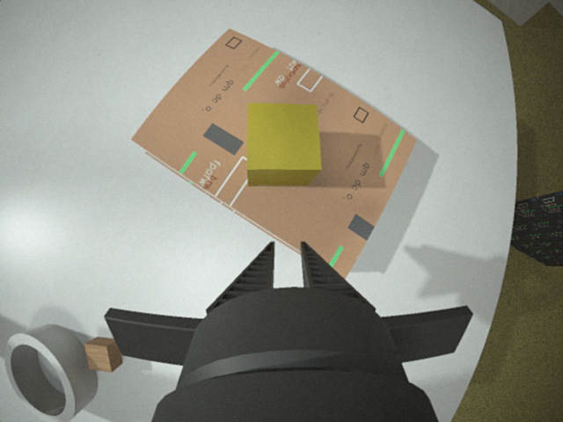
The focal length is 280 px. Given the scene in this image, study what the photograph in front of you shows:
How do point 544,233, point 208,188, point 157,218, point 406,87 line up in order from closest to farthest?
point 208,188
point 157,218
point 406,87
point 544,233

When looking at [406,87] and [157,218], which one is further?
[406,87]

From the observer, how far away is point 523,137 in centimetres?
122.8

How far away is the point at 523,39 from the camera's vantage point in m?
1.426

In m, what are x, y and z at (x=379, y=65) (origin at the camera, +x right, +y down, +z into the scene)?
(0.114, -0.169, 0.281)

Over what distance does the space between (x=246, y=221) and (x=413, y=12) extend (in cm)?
38.0

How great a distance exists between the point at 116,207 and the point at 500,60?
0.583 meters

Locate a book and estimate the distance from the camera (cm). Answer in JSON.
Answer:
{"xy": [217, 148], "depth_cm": 21.2}

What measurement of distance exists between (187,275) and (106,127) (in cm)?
17.4

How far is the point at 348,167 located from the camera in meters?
0.221

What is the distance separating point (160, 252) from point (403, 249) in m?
0.228

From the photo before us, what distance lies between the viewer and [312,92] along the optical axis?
22.7 centimetres

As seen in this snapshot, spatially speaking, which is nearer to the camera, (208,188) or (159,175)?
(208,188)

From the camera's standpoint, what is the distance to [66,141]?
0.767 feet

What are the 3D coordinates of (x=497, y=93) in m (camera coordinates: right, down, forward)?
(0.321, -0.174, 0.303)

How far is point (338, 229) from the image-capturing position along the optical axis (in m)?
0.213

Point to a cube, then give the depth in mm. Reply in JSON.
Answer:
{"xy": [103, 354], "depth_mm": 188}

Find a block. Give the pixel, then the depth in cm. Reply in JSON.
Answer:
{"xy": [282, 144], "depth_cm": 17.0}

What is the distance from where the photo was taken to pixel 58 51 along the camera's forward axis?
0.806 feet

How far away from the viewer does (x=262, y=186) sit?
0.211 meters
